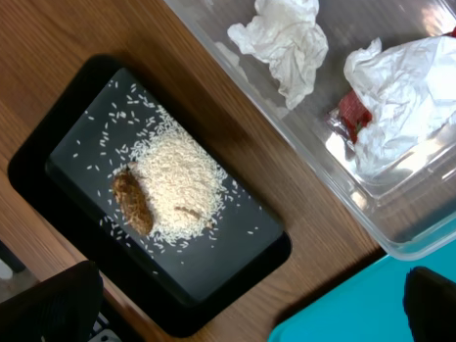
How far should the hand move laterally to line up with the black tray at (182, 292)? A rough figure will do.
9 cm left
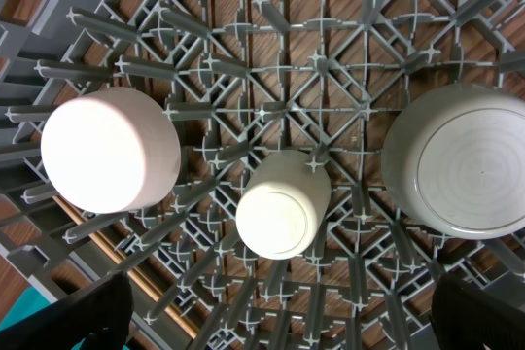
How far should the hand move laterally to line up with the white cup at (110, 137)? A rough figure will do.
14 cm left
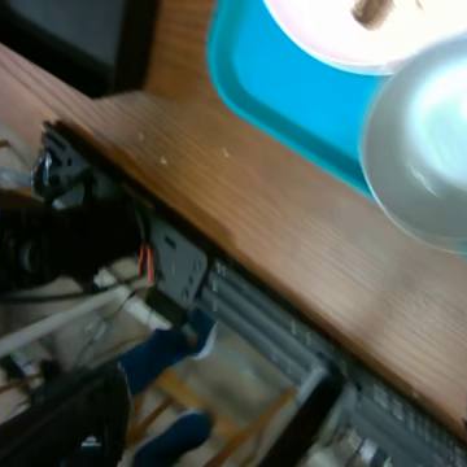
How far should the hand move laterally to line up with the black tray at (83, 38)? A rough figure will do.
21 cm left
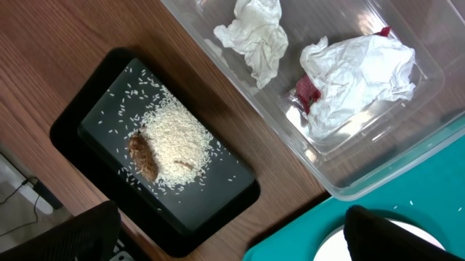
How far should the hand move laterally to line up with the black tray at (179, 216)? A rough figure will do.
9 cm left
